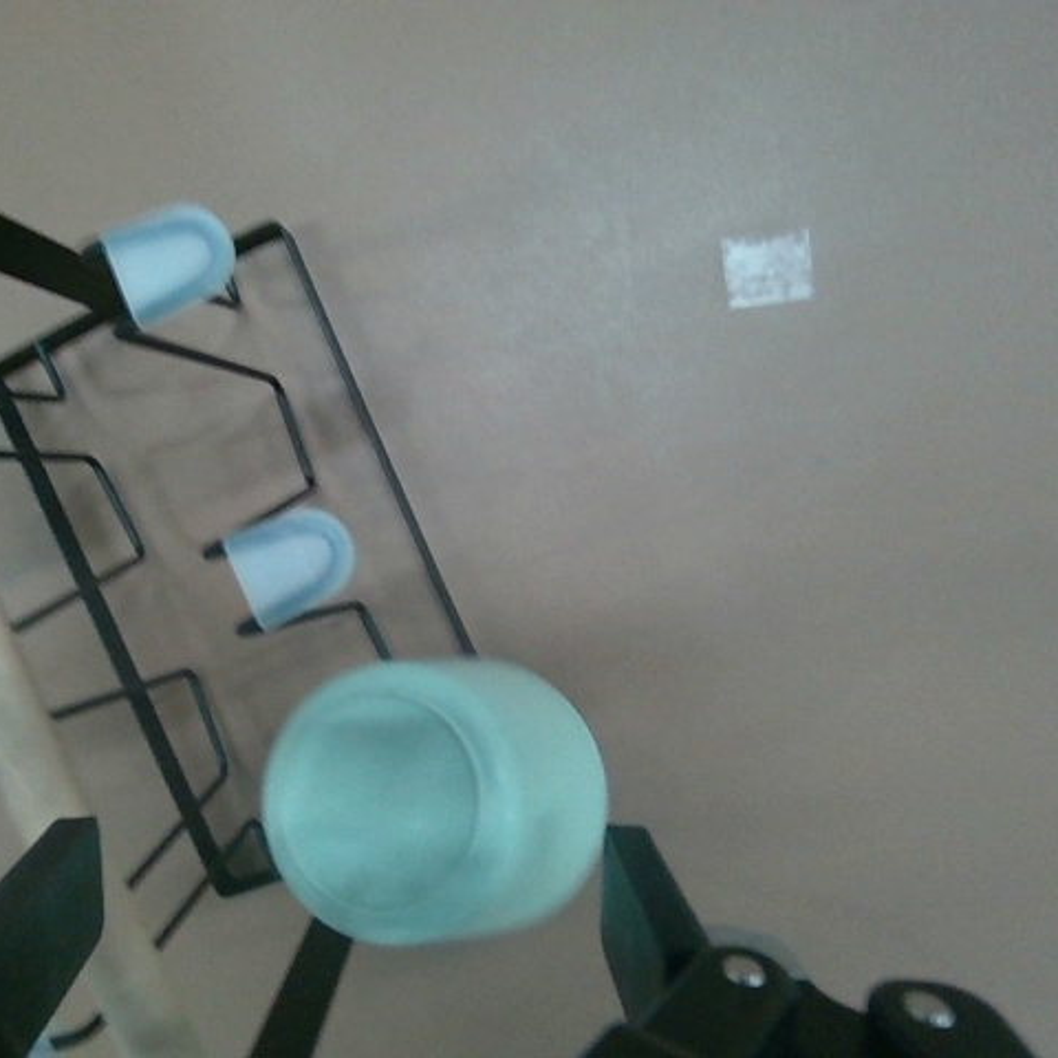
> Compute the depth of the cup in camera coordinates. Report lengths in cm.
19.8 centimeters
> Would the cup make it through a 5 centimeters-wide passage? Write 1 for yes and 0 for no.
0
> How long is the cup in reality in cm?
9.6 centimeters
